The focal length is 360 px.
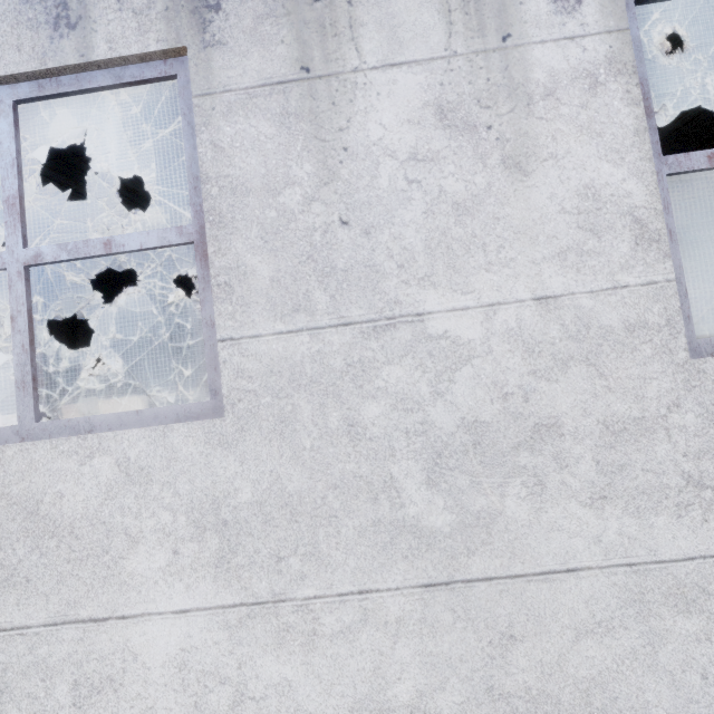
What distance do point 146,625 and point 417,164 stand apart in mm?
2806

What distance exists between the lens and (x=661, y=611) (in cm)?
174

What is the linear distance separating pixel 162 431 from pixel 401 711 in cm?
186

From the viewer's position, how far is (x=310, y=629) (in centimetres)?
181

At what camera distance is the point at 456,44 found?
1.95 metres

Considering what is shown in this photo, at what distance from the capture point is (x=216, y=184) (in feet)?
6.44

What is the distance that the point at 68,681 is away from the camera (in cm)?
185

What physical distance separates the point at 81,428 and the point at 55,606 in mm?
917

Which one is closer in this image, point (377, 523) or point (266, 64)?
point (377, 523)

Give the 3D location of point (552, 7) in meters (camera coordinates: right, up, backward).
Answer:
(1.06, 1.90, -1.94)

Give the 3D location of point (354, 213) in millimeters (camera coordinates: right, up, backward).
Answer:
(-15, 771, -1920)

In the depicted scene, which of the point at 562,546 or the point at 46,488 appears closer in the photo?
the point at 562,546

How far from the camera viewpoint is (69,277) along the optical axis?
945 centimetres

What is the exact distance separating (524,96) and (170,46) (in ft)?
6.54

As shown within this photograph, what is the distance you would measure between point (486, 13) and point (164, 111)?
2766 mm

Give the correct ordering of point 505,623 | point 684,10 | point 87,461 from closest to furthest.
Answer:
point 505,623
point 87,461
point 684,10

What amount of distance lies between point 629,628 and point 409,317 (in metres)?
1.87

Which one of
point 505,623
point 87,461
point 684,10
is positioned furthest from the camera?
point 684,10

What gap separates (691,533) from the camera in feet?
5.76

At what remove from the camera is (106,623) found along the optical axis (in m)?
1.86

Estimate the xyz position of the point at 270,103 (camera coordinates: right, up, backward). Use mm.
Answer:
(-478, 1405, -1976)

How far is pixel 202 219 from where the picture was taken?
202cm

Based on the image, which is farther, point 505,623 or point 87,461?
point 87,461
